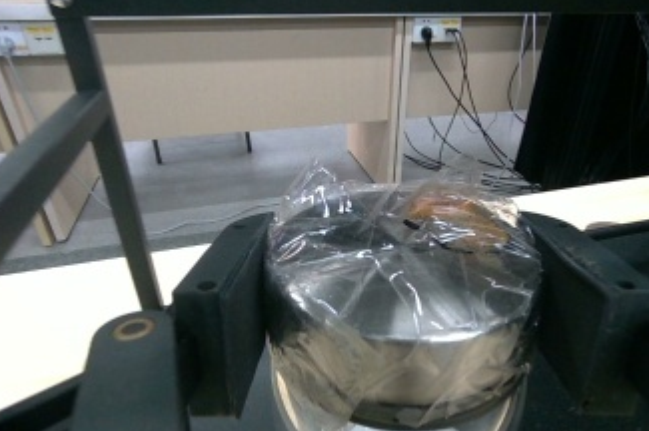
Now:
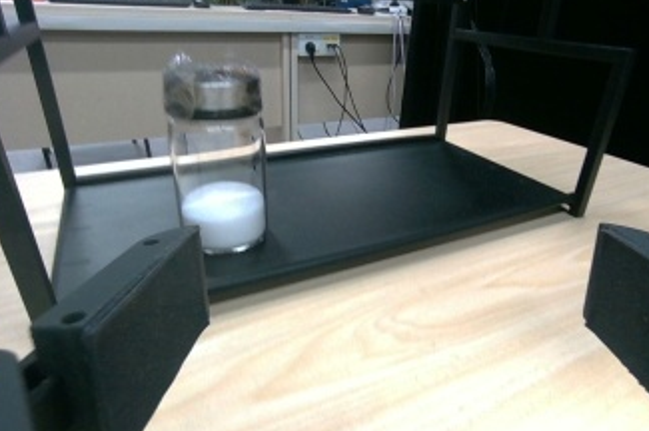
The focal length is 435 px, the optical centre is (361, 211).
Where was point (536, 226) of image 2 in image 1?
out of view
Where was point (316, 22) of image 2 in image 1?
hidden
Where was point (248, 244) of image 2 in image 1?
out of view
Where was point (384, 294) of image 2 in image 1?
out of view
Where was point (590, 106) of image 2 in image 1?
out of view
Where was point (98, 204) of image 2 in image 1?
hidden
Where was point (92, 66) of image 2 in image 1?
[199, 58]
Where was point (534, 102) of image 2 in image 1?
out of view
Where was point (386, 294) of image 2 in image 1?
out of view
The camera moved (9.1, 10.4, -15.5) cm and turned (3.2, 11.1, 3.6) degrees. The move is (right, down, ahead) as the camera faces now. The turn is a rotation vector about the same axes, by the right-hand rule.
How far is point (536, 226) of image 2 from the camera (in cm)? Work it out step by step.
In image 1: out of view, so can't triangulate
Depth ≈ 36.1 cm
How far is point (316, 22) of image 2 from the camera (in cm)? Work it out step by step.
In image 1: hidden, so can't triangulate
Depth ≈ 159.6 cm
